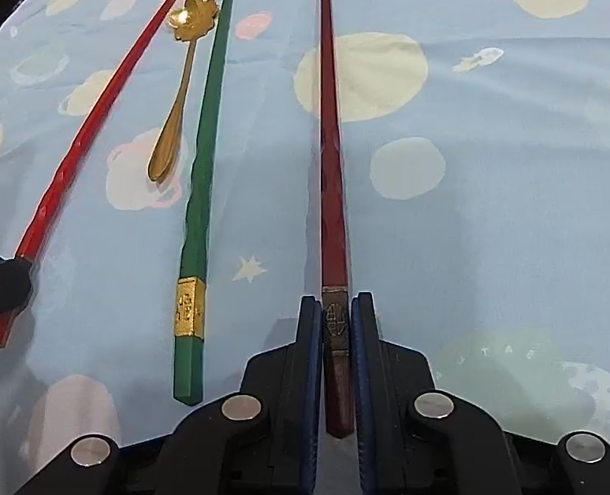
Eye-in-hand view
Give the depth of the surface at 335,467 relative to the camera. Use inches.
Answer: Approx. 4.7 in.
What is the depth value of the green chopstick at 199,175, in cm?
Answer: Approx. 17.8 cm.
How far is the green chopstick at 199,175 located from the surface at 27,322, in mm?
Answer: Approx. 97 mm.
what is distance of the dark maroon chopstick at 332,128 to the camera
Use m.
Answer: Approx. 0.169 m.
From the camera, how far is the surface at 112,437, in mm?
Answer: Approx. 144 mm.
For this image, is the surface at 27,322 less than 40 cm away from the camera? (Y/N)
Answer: Y.
